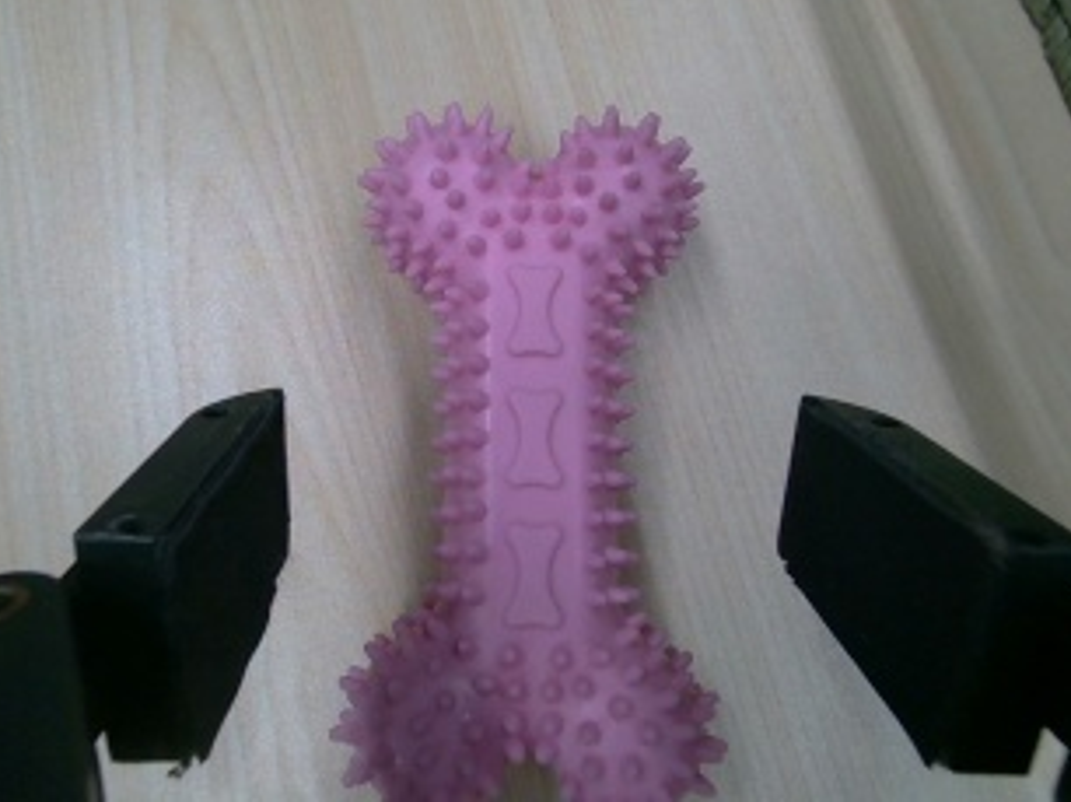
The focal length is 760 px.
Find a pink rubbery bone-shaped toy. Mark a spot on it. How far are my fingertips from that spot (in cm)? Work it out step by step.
Where the fingertips would meet: at (521, 425), depth ≈ 11.2 cm
Pink rubbery bone-shaped toy: at (526, 670), depth ≈ 11.2 cm
Forward = object depth - fingertip depth = 11.2 - 11.2 = 0.0 cm
Right of the fingertips ≈ 0.1 cm
Down from the fingertips ≈ 3.6 cm
Total distance = √(forward² + right² + down²) = √(0.0² + 0.1² + 3.6²) = 3.6 cm
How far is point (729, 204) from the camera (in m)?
0.15
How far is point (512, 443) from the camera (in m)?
0.12
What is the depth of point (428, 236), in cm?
12.9
